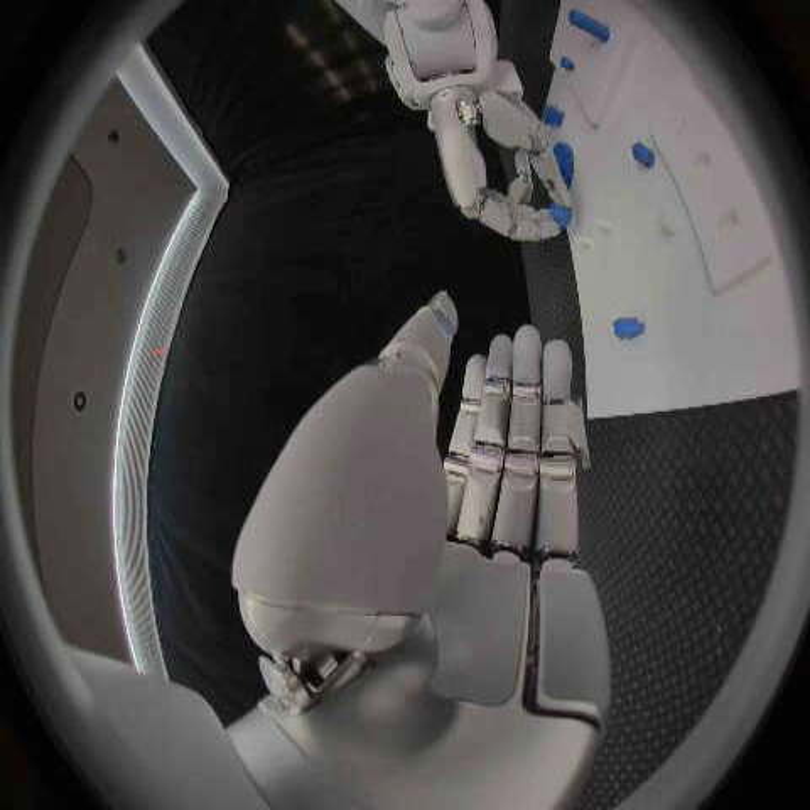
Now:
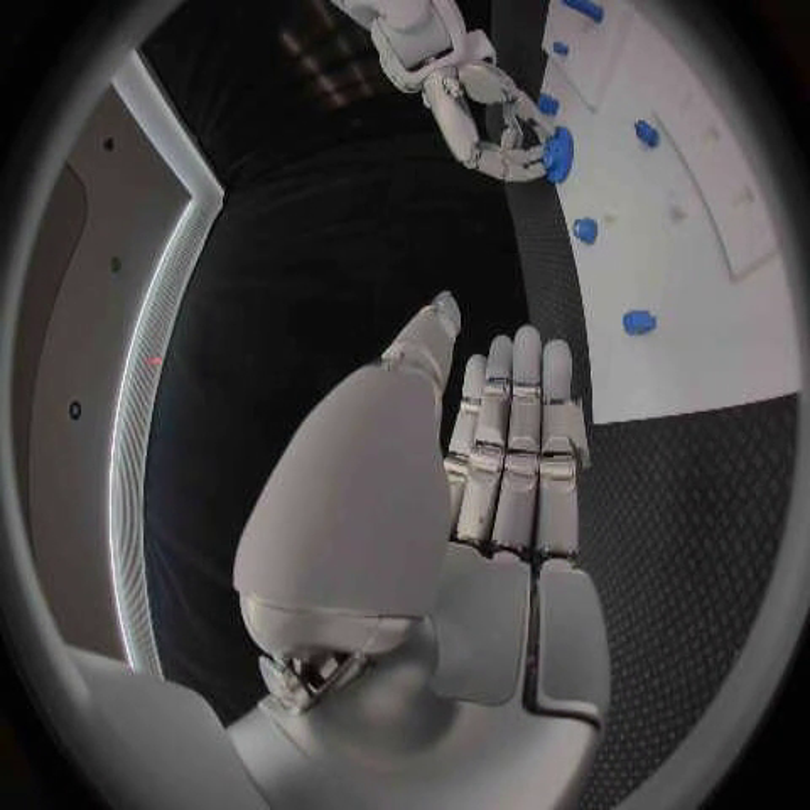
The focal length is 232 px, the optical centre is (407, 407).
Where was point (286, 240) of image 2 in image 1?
[290, 234]
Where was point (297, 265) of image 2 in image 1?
[302, 259]
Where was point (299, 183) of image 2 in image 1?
[303, 177]
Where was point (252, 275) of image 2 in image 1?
[256, 269]
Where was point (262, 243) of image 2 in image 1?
[266, 237]
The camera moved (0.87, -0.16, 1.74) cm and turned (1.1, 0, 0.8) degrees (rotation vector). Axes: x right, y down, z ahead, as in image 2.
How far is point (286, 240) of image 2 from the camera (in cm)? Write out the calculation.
Match in image 1: (290, 234)
Lens distortion: too large to triangulate
Depth by eye ≈ 98.0 cm
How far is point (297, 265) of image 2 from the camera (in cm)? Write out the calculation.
Match in image 1: (302, 259)
Lens distortion: too large to triangulate
Depth by eye ≈ 91.5 cm
